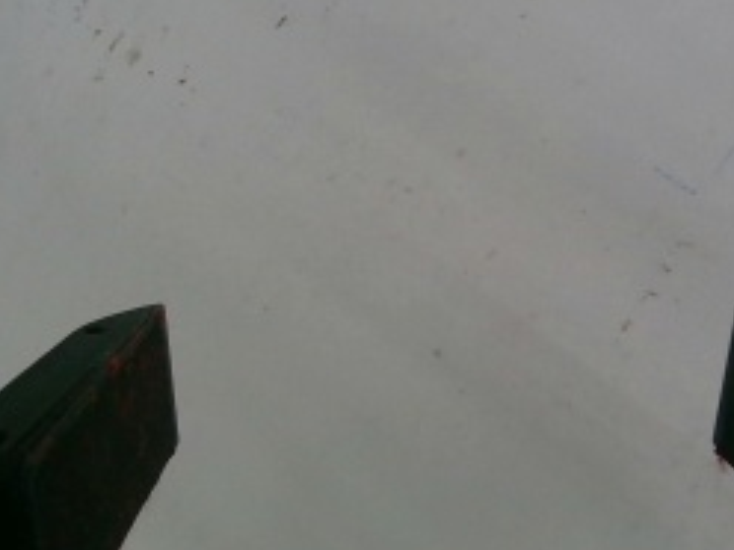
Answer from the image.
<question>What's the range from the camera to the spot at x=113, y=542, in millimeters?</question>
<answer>Looks like 79 millimeters.</answer>
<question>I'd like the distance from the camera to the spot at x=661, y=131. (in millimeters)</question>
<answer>I'd say 208 millimeters.</answer>
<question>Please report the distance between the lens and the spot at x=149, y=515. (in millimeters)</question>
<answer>That's 223 millimeters.</answer>
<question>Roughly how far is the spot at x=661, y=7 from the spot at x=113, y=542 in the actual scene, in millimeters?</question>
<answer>Looks like 224 millimeters.</answer>
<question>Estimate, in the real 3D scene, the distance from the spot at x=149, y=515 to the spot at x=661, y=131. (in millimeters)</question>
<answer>Roughly 216 millimeters.</answer>
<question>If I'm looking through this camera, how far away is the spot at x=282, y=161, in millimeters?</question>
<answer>I'd say 234 millimeters.</answer>
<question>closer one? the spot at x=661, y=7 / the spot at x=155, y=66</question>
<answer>The spot at x=661, y=7 is closest.</answer>
